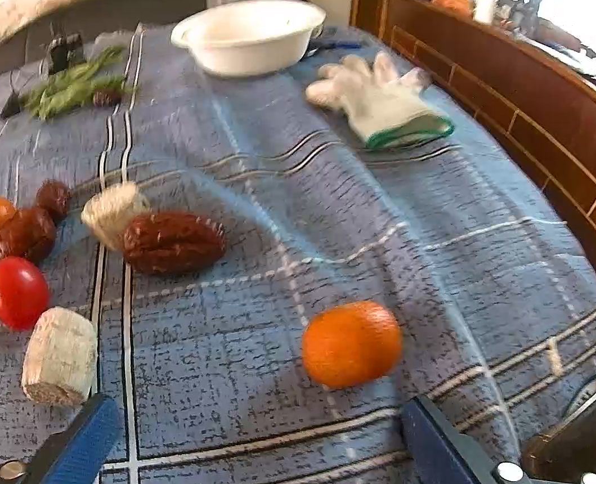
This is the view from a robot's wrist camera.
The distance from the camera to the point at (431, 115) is 21.7 centimetres.
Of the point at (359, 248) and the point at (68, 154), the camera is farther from the point at (68, 154).
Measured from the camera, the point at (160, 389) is 10.6 centimetres away.
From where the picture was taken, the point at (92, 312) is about 12.5 centimetres away.
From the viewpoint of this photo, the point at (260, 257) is 14.9 centimetres away.
